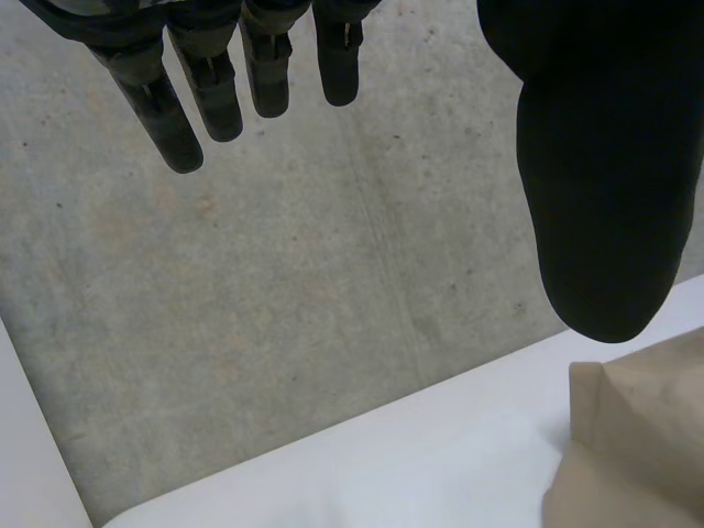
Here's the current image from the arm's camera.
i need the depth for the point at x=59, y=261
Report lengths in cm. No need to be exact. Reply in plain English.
It's roughly 62 centimeters from the lens.
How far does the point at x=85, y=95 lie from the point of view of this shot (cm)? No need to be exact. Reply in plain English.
Roughly 61 centimeters from the viewpoint.
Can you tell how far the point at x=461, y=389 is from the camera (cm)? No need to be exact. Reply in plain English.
Its depth is about 71 centimeters.
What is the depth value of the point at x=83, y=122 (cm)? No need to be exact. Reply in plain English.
61 centimeters, roughly.
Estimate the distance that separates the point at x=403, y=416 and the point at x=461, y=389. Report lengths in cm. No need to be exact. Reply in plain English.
Just about 11 centimeters.
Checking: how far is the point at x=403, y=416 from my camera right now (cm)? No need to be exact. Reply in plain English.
Approximately 68 centimeters.
